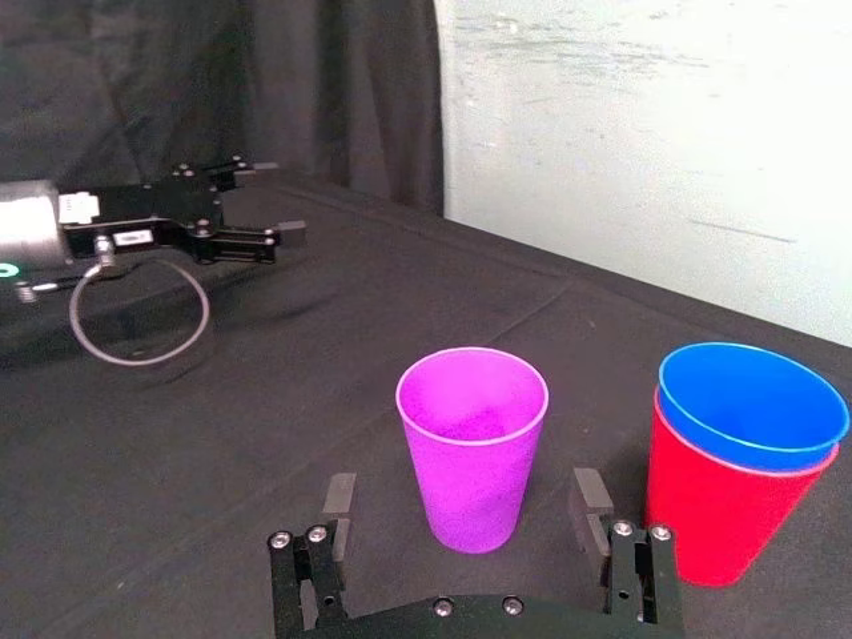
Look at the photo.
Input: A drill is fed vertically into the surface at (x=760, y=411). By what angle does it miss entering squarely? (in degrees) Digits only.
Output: 90
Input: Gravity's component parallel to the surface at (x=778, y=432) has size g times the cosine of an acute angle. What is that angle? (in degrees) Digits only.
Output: 1
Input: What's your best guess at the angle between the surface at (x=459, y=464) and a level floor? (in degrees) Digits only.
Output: 82
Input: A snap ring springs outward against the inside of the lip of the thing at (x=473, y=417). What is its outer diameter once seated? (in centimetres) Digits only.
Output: 6
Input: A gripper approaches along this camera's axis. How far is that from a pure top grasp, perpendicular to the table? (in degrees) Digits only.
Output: 58
